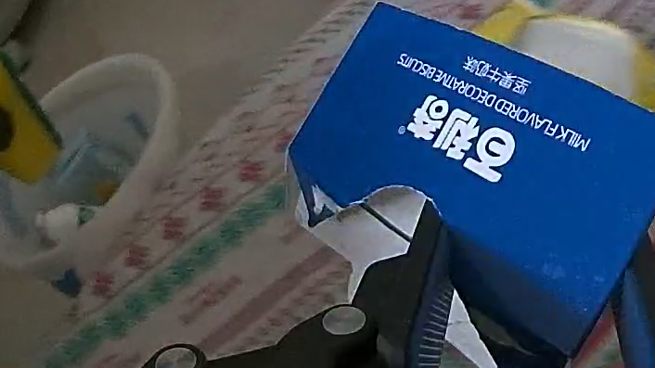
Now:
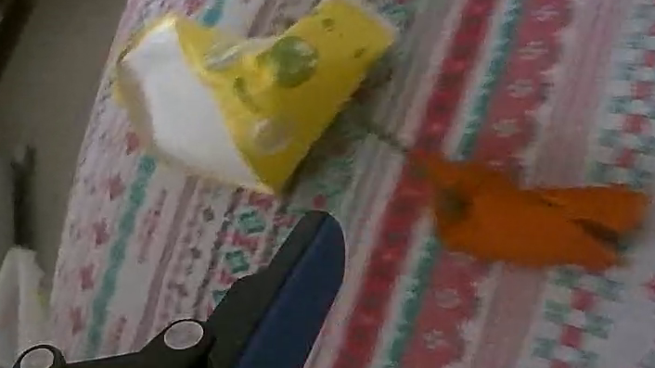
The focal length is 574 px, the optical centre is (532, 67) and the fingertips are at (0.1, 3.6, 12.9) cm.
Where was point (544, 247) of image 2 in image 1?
out of view
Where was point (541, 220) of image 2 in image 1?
out of view
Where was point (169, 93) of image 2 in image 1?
[573, 69]
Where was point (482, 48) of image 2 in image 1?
out of view
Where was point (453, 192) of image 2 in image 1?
out of view
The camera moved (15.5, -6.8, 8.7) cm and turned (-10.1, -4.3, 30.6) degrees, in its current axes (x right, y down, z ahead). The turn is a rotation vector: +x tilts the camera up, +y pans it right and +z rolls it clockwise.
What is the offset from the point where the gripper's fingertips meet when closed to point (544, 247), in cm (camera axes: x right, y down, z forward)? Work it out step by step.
Match in image 1: out of view, so can't triangulate
Depth by eye ≈ 15.2 cm
Right of the camera ≈ 0.3 cm
Down from the camera ≈ 5.0 cm
From the fingertips = (right, down, depth) − fingertips = (0.3, 5.0, 15.2) − (0.1, 3.6, 12.9) = (0.2, 1.4, 2.3) cm
Would the fingertips close on that exact spot? no
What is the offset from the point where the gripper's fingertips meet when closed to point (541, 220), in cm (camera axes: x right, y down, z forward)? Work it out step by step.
Match in image 1: out of view, so can't triangulate
Depth by eye ≈ 15.2 cm
Right of the camera = (x − centre x) × depth / focal length = (541 − 532) × 15.2 / 574 = 0.2 cm
Down from the camera = (y − centre y) × depth / focal length = (220 − 67) × 15.2 / 574 = 4.1 cm
From the fingertips = (right, down, depth) − fingertips = (0.2, 4.1, 15.2) − (0.1, 3.6, 12.9) = (0.1, 0.5, 2.3) cm
Would the fingertips close on that exact spot? no
